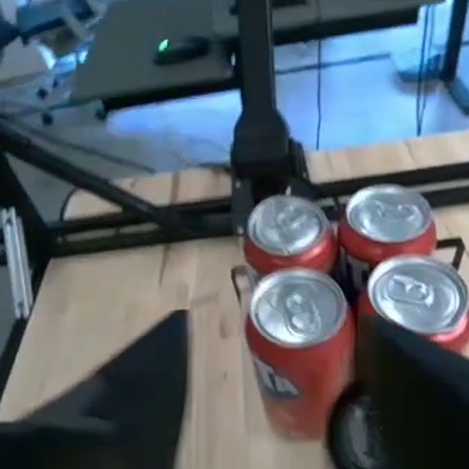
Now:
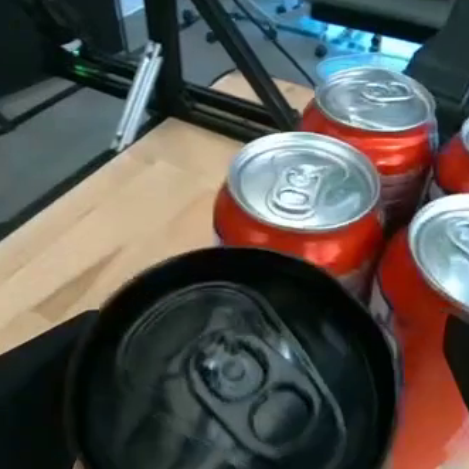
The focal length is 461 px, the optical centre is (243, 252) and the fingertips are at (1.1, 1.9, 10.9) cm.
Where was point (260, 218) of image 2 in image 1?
[293, 345]
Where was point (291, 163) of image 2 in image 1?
[283, 299]
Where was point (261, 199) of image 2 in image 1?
[285, 331]
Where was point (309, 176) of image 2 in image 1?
[301, 303]
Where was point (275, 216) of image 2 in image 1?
[300, 337]
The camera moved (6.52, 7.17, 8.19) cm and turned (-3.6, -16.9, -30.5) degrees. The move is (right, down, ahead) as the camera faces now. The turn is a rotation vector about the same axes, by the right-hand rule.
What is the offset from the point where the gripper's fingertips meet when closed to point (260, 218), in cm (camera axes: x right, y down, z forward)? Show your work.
In image 1: (293, 345)
Lens distortion: small
With the camera's turn undone = (293, 345) rotated by (3.6, 16.9, 30.5) degrees = (380, 371)
Shift in y = 371 − 218 = 153 px
Pixels from centre = 371 − 252 = 119 px
Depth = (focal length × move down − pixels from centre × move ahead) ÷ shift = (461 × 7.17 − 119 × 8.19) ÷ 153 = (3305.37 − 974.61) ÷ 153 = 2330.76 ÷ 153 = 15.2 cm
Right of the camera = (x − centre x) × depth ÷ focal length = (260 − 243) × 15.2 ÷ 461 = 0.6 cm
Down from the camera = (y − centre y) × depth ÷ focal length = (218 − 252) × 15.2 ÷ 461 = -1.1 cm
From the fingertips = (right, down, depth) − fingertips = (0.6, -1.1, 15.2) − (1.1, 1.9, 10.9) = (-0.5, -3.0, 4.3) cm
Between the fingers? no
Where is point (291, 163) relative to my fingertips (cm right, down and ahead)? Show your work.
In image 1: (283, 299)
Lens distortion: small
With the camera's turn undone = (283, 299) rotated by (3.6, 16.9, 30.5) degrees = (396, 325)
Shift in y = 325 − 163 = 162 px
Pixels from centre = 325 − 252 = 73 px
Depth = (focal length × move down − pixels from centre × move ahead) ÷ shift = (461 × 7.17 − 73 × 8.19) ÷ 162 = (3305.37 − 597.87) ÷ 162 = 2707.5 ÷ 162 = 16.7 cm
Right of the camera = (x − centre x) × depth ÷ focal length = (291 − 243) × 16.7 ÷ 461 = 1.7 cm
Down from the camera = (y − centre y) × depth ÷ focal length = (163 − 252) × 16.7 ÷ 461 = -3.2 cm
From the fingertips = (right, down, depth) − fingertips = (1.7, -3.2, 16.7) − (1.1, 1.9, 10.9) = (0.6, -5.1, 5.8) cm
Between the fingers? no
